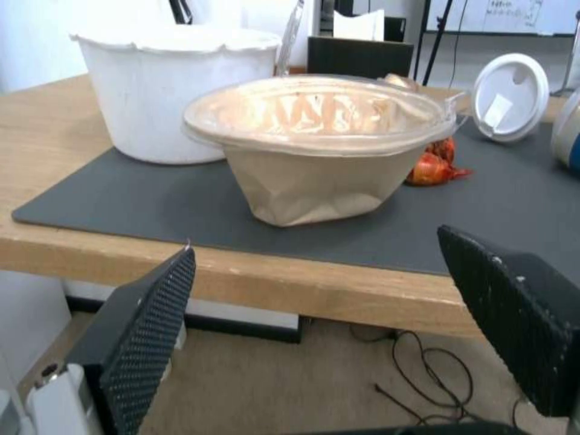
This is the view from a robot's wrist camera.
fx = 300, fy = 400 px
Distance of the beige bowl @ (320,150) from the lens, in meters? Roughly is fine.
0.16 m

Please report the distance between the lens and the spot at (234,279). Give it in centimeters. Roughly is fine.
19 cm

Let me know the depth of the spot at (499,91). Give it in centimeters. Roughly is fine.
40 cm

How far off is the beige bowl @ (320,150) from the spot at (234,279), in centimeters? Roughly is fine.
8 cm

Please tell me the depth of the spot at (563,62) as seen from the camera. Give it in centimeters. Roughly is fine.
222 cm

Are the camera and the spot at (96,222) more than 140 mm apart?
yes

